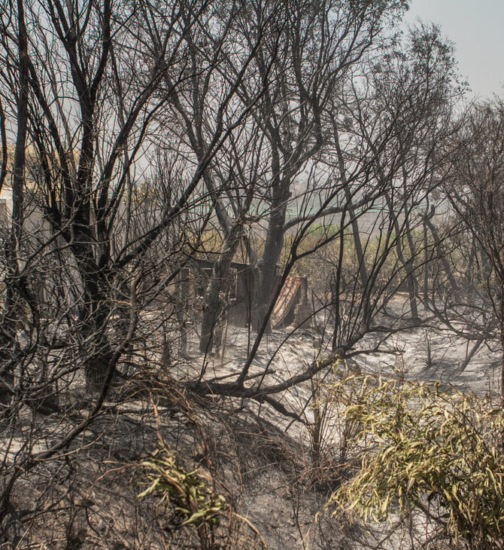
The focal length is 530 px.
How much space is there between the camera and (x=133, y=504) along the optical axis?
2.88 m

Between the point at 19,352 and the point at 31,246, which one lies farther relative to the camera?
the point at 31,246

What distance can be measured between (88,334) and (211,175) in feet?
18.3

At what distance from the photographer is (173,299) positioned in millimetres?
3781

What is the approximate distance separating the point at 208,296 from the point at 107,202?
3799 mm

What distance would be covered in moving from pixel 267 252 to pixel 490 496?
10.7m

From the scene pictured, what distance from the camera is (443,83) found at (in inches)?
464

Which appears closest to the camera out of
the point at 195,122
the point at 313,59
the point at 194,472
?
the point at 194,472

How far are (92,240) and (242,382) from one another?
1796 millimetres

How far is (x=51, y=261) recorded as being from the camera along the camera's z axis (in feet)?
11.8

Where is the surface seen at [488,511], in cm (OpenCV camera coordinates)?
(110, 110, 247)

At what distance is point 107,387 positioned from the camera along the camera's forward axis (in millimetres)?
2355

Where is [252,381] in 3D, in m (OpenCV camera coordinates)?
(0.01, 1.48, 7.41)

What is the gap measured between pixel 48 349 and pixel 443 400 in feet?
6.73

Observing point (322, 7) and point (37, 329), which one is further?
point (322, 7)

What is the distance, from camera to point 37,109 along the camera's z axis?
4023mm

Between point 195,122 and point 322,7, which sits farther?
point 322,7

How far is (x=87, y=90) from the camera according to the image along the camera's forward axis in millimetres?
4301

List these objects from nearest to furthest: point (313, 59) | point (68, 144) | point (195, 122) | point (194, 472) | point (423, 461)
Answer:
point (194, 472)
point (423, 461)
point (68, 144)
point (195, 122)
point (313, 59)

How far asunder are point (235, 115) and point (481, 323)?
747cm

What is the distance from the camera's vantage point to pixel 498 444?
9.02 feet

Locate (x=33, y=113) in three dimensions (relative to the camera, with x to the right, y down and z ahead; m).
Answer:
(-1.62, -1.20, 3.96)

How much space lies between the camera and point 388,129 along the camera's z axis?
4629 mm
